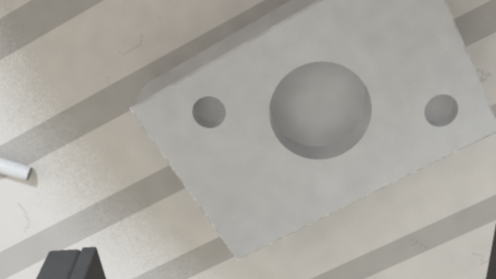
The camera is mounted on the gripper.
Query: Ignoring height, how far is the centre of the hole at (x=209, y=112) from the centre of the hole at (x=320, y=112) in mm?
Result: 25
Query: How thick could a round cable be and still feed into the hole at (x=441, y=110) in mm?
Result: 8
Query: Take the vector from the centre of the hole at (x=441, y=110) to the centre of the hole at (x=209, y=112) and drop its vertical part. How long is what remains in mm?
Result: 51
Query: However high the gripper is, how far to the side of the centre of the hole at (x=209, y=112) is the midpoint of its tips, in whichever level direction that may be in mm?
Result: 22
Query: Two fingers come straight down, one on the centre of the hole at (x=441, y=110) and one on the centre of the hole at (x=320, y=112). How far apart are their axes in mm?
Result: 27
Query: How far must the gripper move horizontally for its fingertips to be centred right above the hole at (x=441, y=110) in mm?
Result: 36
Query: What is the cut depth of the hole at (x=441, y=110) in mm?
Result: 4
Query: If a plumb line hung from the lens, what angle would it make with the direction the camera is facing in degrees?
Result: 22
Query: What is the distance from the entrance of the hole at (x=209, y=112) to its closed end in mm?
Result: 4
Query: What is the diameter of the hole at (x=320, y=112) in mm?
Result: 23
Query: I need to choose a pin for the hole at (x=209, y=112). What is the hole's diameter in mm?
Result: 7
